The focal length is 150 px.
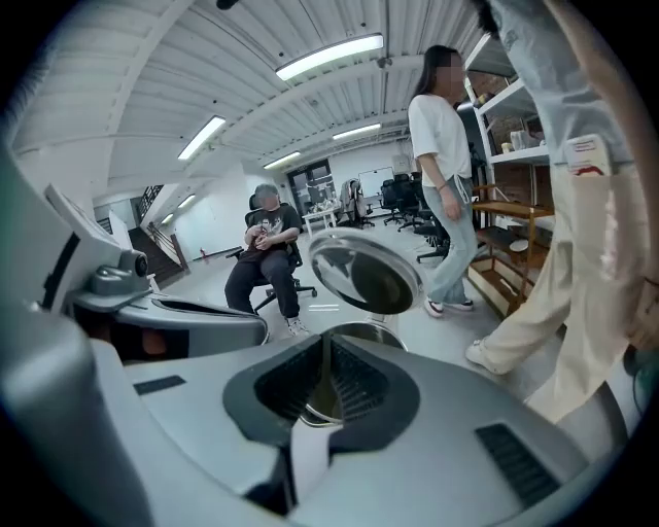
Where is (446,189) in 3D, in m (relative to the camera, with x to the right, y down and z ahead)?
(0.551, -0.346, 0.587)

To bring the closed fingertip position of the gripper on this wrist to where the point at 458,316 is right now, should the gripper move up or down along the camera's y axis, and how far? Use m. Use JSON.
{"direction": "down", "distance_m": 0.301}

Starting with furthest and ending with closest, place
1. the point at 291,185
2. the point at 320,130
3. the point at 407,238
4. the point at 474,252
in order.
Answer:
the point at 291,185
the point at 320,130
the point at 407,238
the point at 474,252

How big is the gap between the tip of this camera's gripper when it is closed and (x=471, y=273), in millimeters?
1524

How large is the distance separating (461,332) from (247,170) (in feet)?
17.721

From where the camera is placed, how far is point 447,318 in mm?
873

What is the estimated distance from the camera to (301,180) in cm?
501.9

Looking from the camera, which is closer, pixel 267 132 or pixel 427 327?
pixel 427 327

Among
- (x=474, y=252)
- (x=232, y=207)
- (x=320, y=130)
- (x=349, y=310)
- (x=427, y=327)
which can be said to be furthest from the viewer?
(x=232, y=207)

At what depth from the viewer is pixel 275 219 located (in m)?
1.370

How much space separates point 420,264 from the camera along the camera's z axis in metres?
1.643

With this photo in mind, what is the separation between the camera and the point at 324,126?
10.312 feet

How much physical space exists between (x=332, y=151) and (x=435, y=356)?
5.591 m

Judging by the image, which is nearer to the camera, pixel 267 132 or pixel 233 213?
pixel 267 132

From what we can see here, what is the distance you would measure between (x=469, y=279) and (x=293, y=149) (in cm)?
482.9

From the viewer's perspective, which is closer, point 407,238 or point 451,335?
point 451,335

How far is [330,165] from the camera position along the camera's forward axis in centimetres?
480.1

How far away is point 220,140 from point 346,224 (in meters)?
3.026

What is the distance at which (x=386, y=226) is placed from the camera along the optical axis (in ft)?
12.390

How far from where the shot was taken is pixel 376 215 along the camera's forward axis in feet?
17.497

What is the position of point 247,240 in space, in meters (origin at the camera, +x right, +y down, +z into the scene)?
(-0.711, -0.212, 1.292)

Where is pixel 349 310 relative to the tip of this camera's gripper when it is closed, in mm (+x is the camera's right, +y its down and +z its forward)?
(186, 329, 1153)

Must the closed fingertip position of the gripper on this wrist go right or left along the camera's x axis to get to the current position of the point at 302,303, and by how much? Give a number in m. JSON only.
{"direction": "left", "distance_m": 0.249}

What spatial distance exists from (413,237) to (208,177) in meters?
5.410

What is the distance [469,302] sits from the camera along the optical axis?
0.887m

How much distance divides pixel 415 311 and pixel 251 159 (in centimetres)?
537.3

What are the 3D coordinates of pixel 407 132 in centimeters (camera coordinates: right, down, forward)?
(244.8, -407.8, 367.8)
